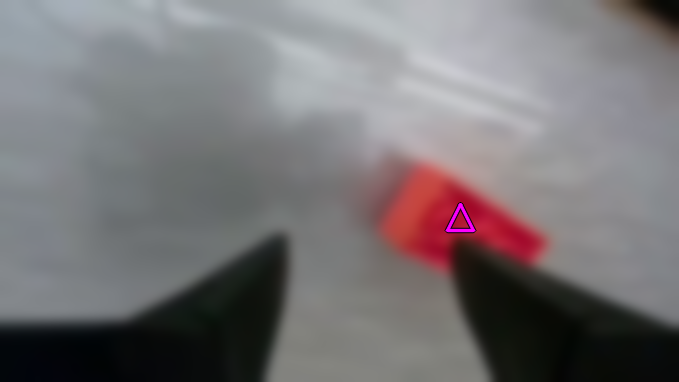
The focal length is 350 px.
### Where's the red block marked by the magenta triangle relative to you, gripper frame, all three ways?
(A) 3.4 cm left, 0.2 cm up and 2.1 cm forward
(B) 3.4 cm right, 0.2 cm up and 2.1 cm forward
(B)

